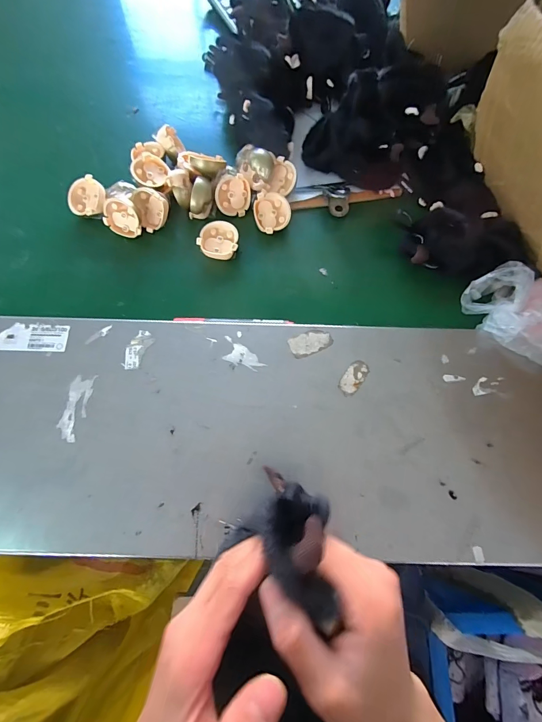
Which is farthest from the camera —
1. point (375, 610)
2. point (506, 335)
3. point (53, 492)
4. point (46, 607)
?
point (46, 607)

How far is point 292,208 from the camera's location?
0.457m

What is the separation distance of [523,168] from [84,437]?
54.3 cm

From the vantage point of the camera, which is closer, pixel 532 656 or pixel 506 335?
pixel 506 335

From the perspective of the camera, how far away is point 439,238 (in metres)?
0.404

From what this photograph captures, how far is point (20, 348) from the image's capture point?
0.377 metres

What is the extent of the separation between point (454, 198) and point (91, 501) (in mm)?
573

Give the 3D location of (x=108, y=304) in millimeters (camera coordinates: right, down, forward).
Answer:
(-199, -70, 416)

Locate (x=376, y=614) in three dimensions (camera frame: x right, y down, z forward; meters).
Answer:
(0.057, 0.139, 0.186)

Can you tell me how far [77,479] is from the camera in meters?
0.336

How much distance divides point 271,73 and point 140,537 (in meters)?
0.603

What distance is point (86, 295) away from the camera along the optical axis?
0.416 meters

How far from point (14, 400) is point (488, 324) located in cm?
52.8

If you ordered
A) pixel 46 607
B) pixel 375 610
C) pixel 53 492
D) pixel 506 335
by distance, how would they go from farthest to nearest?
1. pixel 46 607
2. pixel 506 335
3. pixel 53 492
4. pixel 375 610

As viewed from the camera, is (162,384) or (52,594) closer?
(162,384)

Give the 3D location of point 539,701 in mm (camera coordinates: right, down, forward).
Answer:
(364, 462, 460)

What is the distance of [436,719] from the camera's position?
8.65 inches

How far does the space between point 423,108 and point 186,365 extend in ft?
1.428

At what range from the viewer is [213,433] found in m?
0.349

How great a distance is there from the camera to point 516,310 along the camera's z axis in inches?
14.84

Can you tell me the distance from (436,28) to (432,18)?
0.046 ft

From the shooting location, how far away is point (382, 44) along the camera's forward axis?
0.471 m

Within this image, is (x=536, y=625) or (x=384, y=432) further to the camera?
(x=536, y=625)
